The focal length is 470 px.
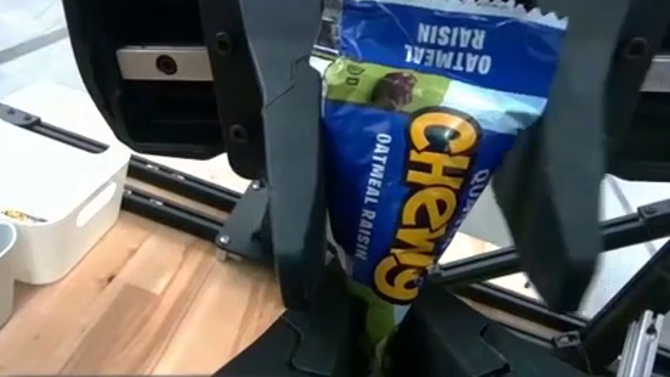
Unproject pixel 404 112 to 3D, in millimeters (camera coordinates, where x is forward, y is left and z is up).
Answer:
(72, -11, 12)

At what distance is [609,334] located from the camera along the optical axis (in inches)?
18.92

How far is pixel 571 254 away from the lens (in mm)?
60

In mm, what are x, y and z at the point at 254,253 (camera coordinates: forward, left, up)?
(480, 84, -67)

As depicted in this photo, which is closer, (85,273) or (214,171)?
(85,273)

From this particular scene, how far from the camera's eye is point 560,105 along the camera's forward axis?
79mm

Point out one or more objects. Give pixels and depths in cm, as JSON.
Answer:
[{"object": "Granola Bars", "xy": [424, 189], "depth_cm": 7.4}]

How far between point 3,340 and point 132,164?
240 millimetres

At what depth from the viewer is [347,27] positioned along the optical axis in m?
0.076

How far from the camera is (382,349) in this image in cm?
8.7

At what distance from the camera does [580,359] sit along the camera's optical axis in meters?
0.506

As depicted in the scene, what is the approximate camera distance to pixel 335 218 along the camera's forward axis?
8.2 centimetres

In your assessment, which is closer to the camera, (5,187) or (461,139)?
(461,139)

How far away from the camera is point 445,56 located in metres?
0.073

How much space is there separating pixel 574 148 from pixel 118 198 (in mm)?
463

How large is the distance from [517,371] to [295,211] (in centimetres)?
3.7

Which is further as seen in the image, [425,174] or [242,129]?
[242,129]

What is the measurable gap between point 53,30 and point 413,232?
303.5cm
